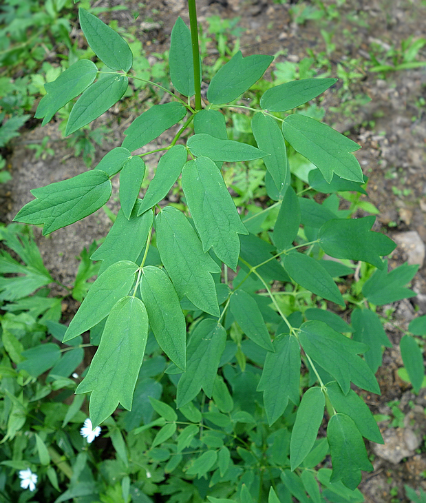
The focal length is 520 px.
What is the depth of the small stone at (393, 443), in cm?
46.6
